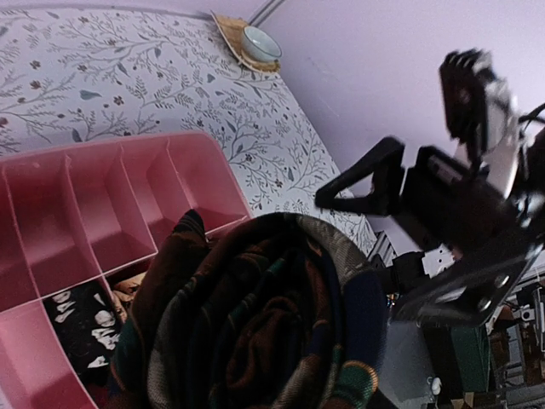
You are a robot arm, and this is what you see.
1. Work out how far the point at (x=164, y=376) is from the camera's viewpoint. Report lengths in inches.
I'd estimate 2.3 in.
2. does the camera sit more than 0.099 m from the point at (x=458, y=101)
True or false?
true
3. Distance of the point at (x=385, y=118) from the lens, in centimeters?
I'd estimate 68.8 cm.
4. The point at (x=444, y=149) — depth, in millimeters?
It's about 625 mm away.
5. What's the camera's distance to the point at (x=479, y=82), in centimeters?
I'd say 10.7 cm.
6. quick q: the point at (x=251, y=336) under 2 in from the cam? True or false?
false
